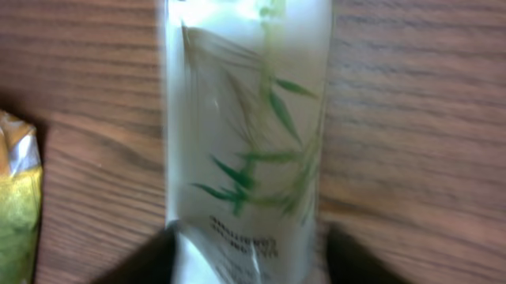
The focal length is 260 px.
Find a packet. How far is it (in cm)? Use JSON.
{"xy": [247, 54], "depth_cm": 9.5}
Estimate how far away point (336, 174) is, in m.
0.11
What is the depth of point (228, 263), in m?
0.10
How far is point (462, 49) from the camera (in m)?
0.10
